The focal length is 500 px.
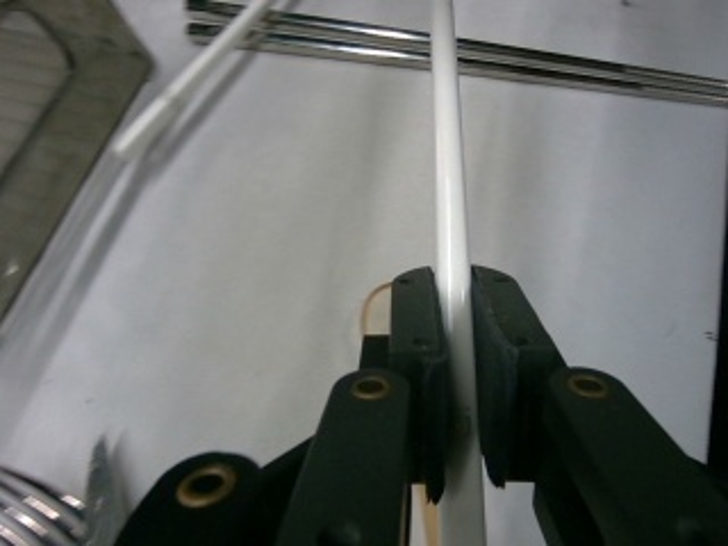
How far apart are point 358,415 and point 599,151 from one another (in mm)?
160

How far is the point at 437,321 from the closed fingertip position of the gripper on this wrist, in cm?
2.7

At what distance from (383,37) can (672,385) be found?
0.590 ft

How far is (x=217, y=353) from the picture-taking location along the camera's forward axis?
0.586 ft

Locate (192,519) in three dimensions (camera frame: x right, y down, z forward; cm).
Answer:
(-1.8, 2.6, 5.3)

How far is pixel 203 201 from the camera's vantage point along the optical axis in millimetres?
203

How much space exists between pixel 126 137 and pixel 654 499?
0.21 metres

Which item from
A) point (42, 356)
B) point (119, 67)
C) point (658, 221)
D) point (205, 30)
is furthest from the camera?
point (205, 30)

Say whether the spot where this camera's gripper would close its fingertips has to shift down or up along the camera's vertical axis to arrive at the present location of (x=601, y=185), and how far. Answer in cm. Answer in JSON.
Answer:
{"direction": "up", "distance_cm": 4.0}

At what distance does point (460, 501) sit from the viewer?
8.0cm

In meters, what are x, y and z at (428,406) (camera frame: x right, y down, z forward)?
(0.010, 0.021, 0.076)

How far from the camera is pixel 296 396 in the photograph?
168mm

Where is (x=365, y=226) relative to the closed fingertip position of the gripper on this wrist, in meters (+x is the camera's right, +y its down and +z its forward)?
(-0.019, -0.025, 0.074)

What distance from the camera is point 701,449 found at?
5.45 inches

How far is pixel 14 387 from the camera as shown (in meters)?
0.19

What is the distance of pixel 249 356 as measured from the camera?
0.18m

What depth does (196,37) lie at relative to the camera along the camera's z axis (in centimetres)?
23.5

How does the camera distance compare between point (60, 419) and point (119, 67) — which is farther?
point (119, 67)

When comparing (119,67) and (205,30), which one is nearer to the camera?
(119,67)

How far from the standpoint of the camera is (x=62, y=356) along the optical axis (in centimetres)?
18.9

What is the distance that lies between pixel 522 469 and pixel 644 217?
129 mm

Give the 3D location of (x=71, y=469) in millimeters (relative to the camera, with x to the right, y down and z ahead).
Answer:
(-97, 66, 173)

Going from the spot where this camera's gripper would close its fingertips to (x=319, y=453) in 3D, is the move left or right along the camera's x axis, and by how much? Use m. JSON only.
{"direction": "left", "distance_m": 0.025}

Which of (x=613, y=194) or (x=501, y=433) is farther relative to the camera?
(x=613, y=194)

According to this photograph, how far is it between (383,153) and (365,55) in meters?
0.05

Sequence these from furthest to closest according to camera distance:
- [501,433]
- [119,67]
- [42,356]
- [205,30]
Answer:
[205,30] > [119,67] > [42,356] > [501,433]

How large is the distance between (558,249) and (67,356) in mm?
181
